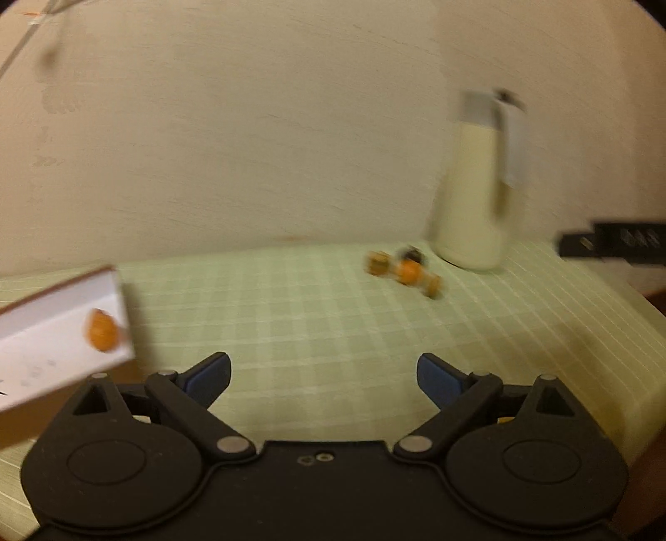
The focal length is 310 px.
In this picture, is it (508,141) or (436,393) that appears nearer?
(436,393)

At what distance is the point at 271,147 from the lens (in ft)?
1.382

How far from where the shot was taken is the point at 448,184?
1.369 feet

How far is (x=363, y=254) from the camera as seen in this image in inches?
18.23

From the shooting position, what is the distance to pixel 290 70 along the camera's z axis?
366 mm

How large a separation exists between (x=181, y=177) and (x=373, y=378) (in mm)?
387

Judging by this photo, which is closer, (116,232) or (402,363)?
(402,363)

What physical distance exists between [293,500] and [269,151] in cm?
44.9

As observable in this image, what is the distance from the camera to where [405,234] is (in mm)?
528

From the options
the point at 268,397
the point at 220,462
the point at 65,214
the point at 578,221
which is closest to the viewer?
the point at 220,462

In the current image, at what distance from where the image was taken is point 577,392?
0.221m

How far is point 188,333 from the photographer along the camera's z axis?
0.985 ft

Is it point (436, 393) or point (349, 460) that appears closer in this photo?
point (349, 460)

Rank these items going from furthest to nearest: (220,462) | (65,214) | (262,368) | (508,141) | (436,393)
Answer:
(65,214), (508,141), (262,368), (436,393), (220,462)

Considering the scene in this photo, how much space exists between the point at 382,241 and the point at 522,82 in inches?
16.76

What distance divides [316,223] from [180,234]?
0.223 metres

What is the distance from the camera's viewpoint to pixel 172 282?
1.263 feet

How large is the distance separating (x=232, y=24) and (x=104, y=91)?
0.218m

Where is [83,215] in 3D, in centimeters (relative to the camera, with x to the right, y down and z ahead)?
(-41.4, -11.2, 39.9)

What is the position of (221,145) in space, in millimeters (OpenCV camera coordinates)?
(-154, -199, 405)

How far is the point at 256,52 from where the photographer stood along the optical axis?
0.343m

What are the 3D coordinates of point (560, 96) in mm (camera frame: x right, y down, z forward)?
(491, -390, 423)

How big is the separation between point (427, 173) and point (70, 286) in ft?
1.858
